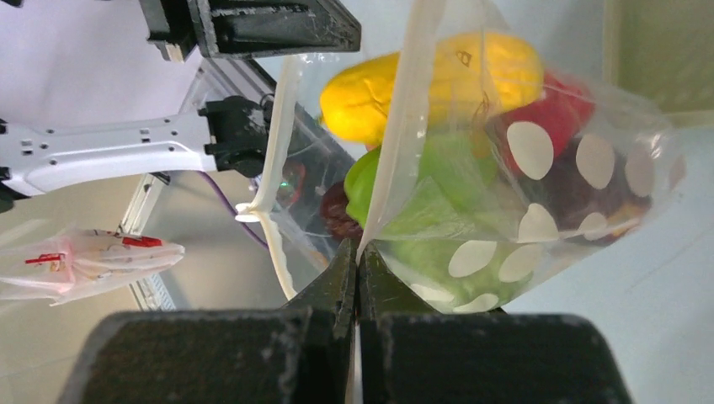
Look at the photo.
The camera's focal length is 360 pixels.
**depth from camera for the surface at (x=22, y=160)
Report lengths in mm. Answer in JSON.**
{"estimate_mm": 355}

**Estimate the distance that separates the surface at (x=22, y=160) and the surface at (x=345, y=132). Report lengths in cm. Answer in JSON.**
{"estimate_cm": 36.3}

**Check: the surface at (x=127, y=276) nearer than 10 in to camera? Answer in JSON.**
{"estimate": false}

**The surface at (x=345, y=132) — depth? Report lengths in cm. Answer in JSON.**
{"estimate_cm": 19.6}

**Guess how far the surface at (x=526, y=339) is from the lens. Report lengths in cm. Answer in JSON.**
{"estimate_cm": 3.3}

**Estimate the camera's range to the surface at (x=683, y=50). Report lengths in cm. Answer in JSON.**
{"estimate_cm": 30.7}

